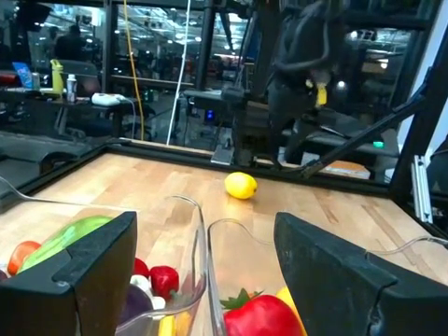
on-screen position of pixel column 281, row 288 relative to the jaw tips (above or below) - below
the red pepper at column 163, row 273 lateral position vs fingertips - 30mm left
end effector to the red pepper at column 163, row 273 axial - 169mm
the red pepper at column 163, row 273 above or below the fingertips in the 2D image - below
